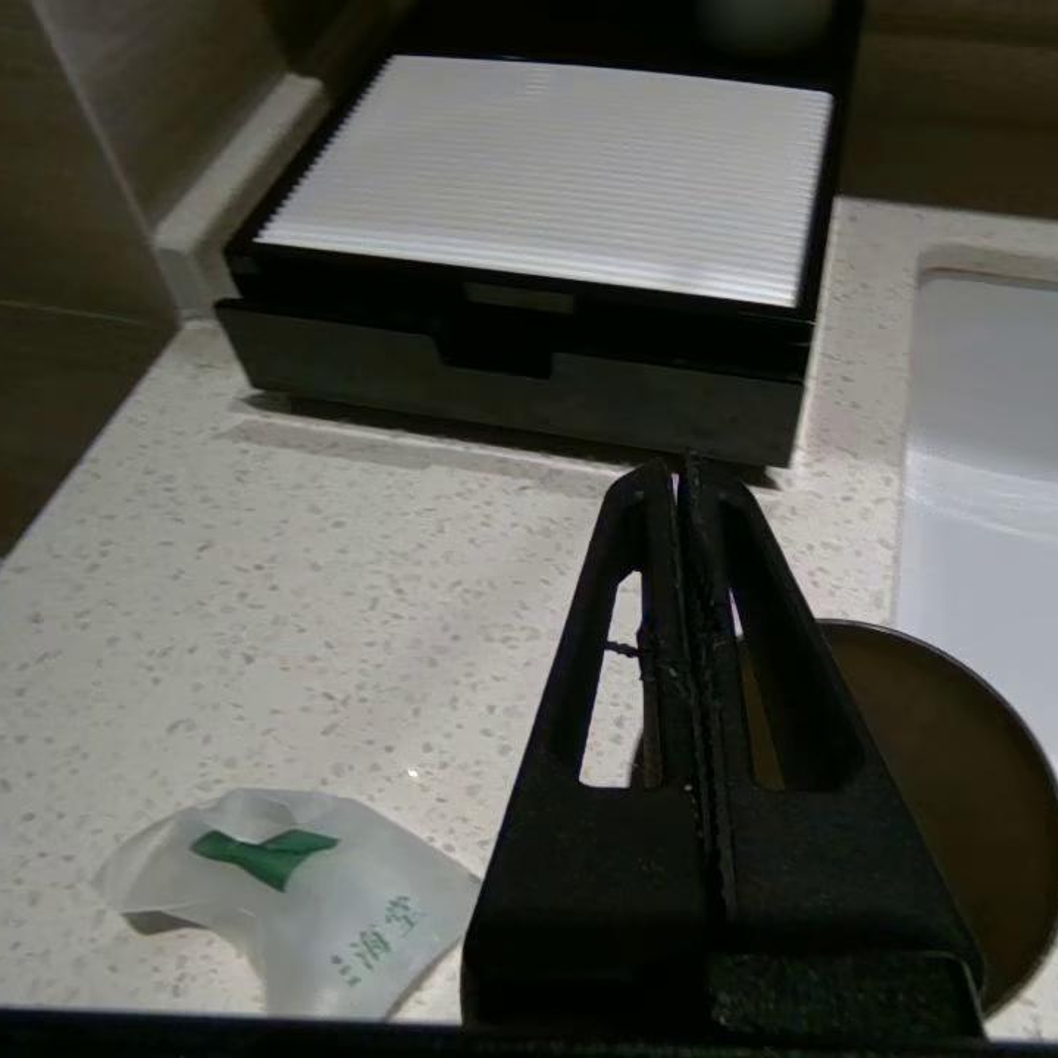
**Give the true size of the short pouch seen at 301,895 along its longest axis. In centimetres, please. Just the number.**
8.1

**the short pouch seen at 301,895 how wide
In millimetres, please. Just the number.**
50

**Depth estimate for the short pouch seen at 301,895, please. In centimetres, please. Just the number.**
24.6

